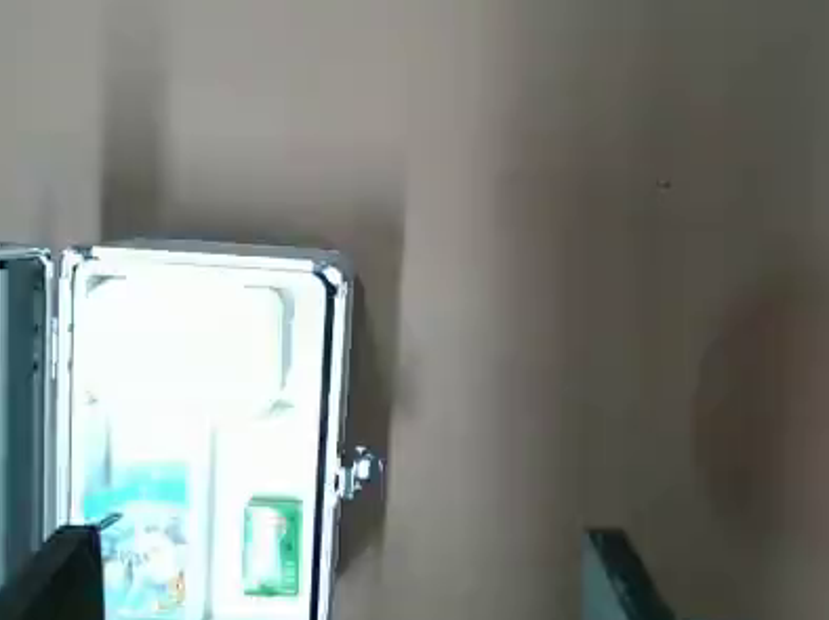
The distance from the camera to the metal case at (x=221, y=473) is fifty centimetres.
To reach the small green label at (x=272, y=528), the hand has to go left.
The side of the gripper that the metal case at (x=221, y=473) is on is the left.
